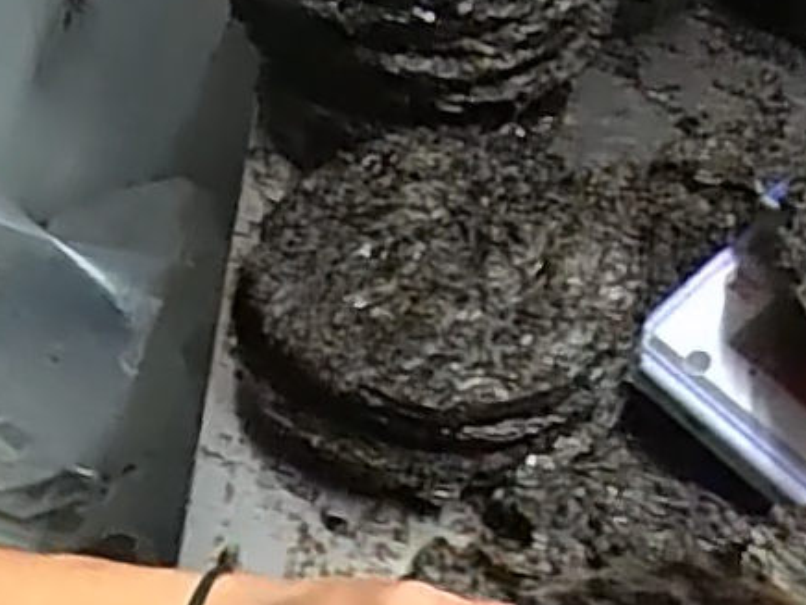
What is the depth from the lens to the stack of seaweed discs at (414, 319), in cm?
63.0
